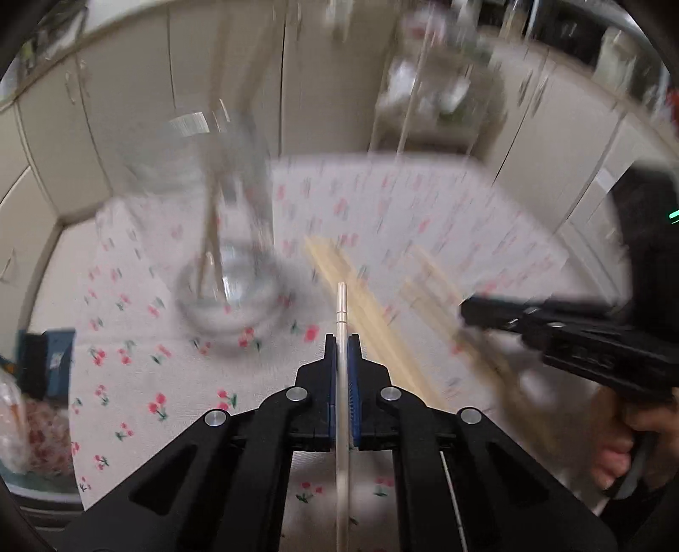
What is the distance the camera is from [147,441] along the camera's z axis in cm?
10.1

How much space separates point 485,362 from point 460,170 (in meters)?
0.278

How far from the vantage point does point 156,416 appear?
11.3cm

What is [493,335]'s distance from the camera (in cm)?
17.8

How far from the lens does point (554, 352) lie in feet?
0.278

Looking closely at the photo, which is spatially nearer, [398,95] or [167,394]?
[167,394]

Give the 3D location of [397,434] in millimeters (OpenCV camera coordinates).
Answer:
(17, 45, 64)

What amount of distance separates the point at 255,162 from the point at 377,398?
0.387ft

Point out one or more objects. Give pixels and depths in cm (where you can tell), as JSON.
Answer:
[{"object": "blue box", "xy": [47, 365]}, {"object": "cherry-print tablecloth", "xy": [425, 203], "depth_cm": 26.6}, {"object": "glass jar", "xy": [220, 238]}, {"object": "single wooden chopstick", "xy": [341, 311], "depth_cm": 14.8}]

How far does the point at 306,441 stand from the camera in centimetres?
6.4

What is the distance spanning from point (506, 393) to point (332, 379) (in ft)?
0.482

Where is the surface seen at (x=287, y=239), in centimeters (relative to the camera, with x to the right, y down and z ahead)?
(-4.1, -3.0, 21.3)

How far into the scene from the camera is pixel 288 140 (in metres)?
0.879

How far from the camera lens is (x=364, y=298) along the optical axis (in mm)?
187

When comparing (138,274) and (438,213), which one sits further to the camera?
(438,213)

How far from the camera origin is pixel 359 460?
0.391 feet

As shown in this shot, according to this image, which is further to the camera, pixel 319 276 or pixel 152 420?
pixel 319 276

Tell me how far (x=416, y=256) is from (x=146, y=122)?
0.971 meters
